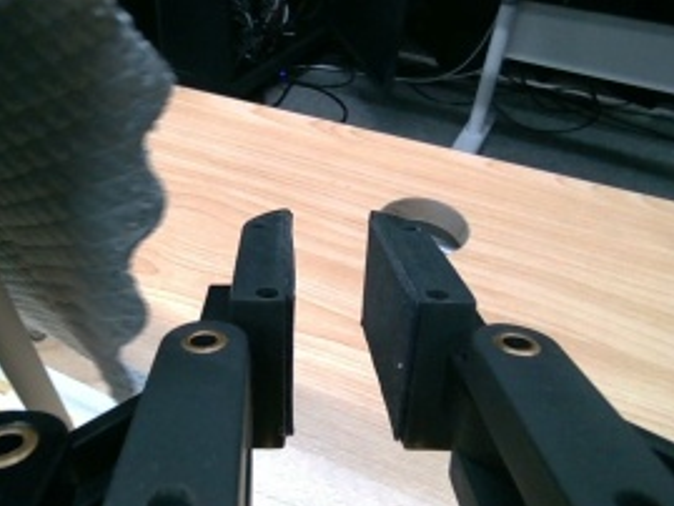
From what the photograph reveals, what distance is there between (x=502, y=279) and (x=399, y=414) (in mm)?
208

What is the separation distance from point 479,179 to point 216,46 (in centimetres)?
128.6

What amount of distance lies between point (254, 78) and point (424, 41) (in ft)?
2.081

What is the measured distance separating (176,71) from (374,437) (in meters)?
1.484

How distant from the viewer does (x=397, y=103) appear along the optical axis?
1741 mm

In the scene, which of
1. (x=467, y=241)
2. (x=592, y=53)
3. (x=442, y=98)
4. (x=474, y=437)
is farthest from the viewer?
(x=442, y=98)

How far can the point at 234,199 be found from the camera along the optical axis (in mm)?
313

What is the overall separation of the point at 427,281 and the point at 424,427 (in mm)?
22

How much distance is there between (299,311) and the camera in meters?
0.255

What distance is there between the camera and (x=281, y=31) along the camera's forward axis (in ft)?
5.611

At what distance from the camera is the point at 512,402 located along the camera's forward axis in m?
0.063

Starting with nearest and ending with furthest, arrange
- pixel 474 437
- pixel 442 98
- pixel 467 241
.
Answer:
pixel 474 437 → pixel 467 241 → pixel 442 98

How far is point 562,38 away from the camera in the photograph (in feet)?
4.509

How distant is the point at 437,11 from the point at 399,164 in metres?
1.634

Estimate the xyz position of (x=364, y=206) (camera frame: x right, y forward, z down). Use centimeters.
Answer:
(1.5, 31.6, -2.7)

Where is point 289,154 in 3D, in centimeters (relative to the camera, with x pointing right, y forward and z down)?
(-3.1, 35.0, -6.4)

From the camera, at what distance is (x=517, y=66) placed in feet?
5.849

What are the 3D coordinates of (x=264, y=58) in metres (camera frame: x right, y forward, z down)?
(-0.228, 1.667, -0.605)

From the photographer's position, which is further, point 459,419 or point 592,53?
point 592,53

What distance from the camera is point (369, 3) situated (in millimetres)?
1536

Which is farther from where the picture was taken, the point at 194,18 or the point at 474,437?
the point at 194,18

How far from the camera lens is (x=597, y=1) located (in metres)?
1.556

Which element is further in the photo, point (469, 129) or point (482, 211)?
point (469, 129)
